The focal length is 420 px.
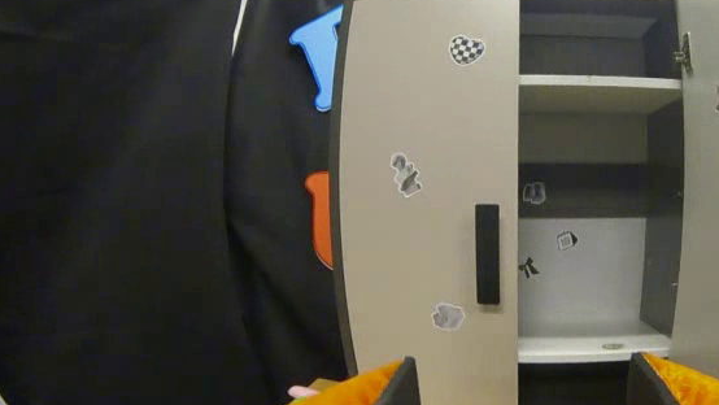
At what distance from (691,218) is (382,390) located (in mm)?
479

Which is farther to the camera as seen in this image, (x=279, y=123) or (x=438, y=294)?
(x=279, y=123)

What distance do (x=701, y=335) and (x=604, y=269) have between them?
36.8 centimetres

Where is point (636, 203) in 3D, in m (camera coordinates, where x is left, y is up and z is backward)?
(-0.521, -0.006, -0.662)

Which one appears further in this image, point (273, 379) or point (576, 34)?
point (273, 379)

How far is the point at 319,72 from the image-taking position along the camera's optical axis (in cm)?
111.2

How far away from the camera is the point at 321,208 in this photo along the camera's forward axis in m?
1.126

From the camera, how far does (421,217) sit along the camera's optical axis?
21.59 inches

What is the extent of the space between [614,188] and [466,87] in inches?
16.12

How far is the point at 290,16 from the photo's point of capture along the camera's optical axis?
45.49 inches

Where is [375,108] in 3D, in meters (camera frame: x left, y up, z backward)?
(-0.018, 0.144, -0.560)

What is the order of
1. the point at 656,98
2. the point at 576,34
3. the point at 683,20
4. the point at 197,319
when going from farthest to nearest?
the point at 197,319
the point at 576,34
the point at 656,98
the point at 683,20

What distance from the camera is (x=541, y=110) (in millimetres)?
696

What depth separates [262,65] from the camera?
117.1 centimetres

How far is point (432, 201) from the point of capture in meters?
0.541

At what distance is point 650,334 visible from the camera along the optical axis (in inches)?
21.03

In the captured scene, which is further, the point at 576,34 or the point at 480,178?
the point at 576,34

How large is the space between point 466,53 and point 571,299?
57.9 cm

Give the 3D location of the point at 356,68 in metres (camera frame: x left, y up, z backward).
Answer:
(0.015, 0.212, -0.569)

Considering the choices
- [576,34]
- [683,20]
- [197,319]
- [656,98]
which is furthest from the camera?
[197,319]

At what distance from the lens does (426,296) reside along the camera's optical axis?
0.558 metres

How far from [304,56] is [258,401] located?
1.152m

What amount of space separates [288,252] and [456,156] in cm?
75.5
